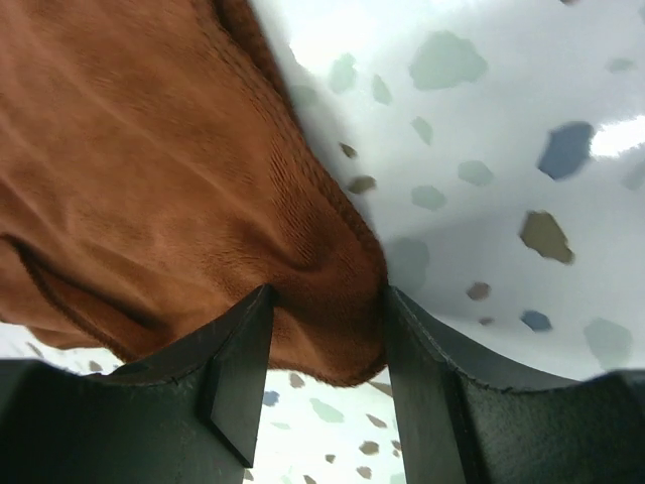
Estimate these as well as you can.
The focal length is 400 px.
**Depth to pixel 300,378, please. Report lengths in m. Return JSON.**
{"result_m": 0.199}

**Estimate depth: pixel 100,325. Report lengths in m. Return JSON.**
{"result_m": 0.211}

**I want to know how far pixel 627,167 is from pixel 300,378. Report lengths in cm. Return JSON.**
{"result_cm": 15.9}

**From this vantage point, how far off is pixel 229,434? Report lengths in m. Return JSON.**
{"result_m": 0.084}

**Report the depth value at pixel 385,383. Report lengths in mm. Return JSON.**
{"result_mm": 175}

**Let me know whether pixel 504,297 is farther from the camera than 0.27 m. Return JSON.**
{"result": false}

